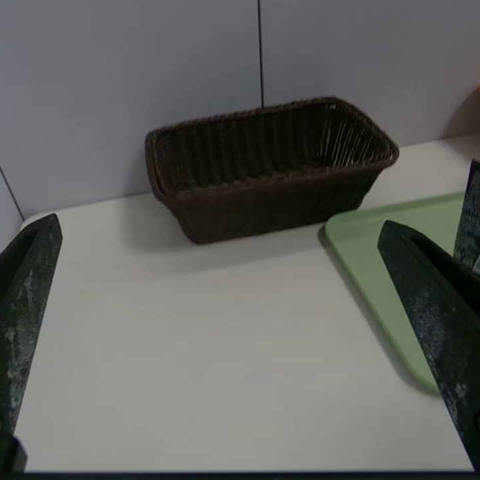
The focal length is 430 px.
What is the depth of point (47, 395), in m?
0.425
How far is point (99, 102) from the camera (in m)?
0.602
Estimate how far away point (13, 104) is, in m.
0.591
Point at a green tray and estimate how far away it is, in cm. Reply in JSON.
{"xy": [431, 214], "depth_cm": 54.4}
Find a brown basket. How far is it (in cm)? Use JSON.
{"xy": [259, 165], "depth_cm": 65.8}
